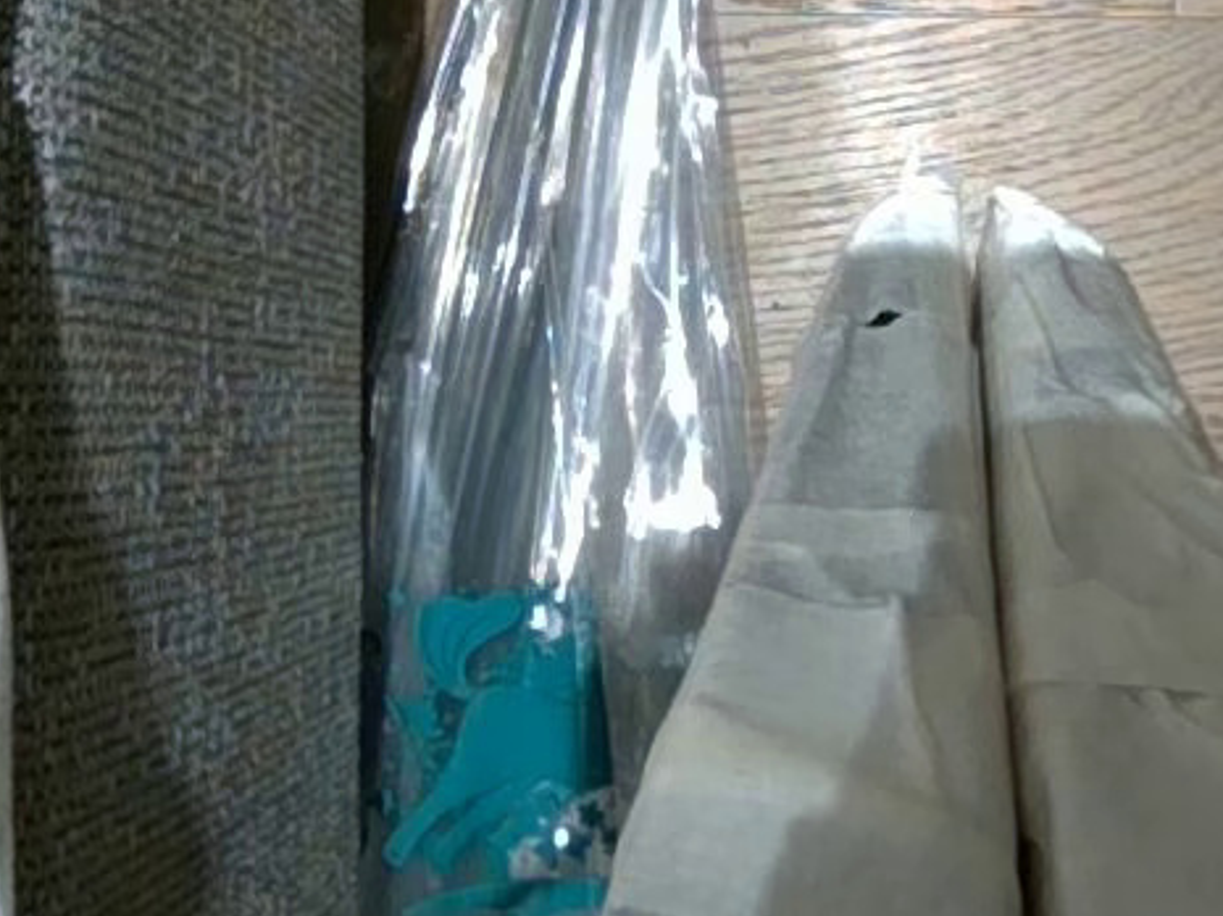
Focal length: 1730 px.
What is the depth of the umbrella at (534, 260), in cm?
55.7
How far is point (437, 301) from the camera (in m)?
0.535
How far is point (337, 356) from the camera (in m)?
0.453
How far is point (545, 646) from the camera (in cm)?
50.2
